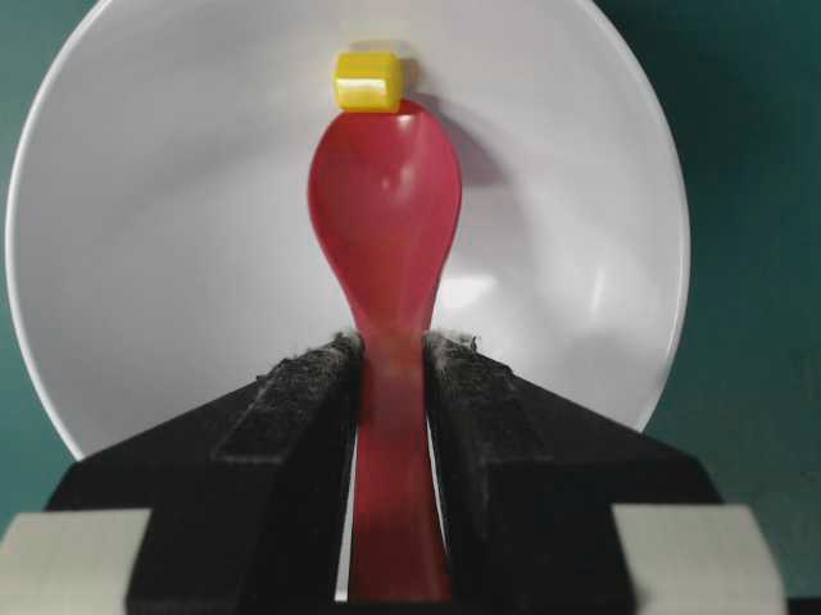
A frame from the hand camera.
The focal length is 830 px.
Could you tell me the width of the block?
My estimate is 0.7 in.

